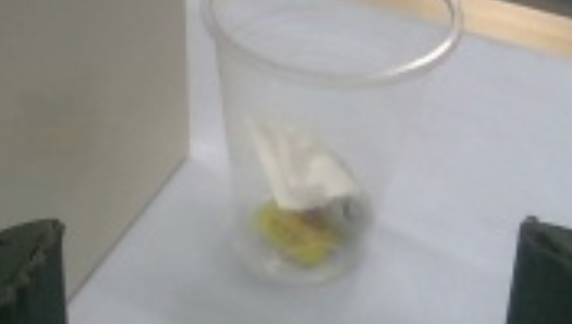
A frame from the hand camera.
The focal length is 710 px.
The distance between the lens and point (223, 234) is 25.9 centimeters.
The distance between the lens and point (11, 14) is 16.1 centimeters.
The distance between the lens and point (119, 103) is 22.1 centimeters.
The distance between the lens and point (246, 67) is 18.6 centimeters.
